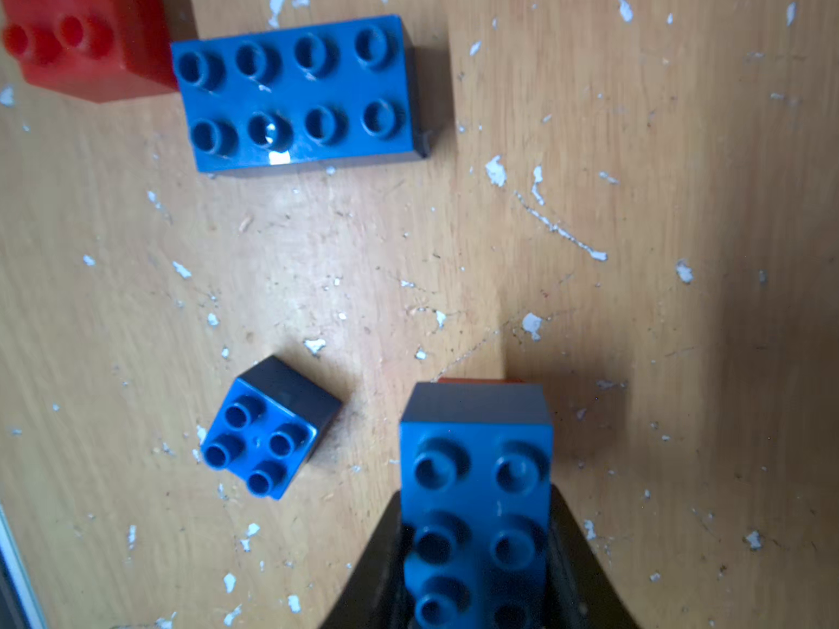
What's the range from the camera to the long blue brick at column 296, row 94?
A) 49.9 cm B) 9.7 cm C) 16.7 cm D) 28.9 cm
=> B)
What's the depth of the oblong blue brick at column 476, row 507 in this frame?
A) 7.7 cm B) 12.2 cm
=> A)
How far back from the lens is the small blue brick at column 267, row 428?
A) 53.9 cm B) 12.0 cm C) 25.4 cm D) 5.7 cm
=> B)
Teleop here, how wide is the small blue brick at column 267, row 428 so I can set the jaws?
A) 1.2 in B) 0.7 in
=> A)
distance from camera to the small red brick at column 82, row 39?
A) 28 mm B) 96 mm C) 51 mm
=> B)
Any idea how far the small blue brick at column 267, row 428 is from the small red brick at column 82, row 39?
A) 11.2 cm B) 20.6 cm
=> A)
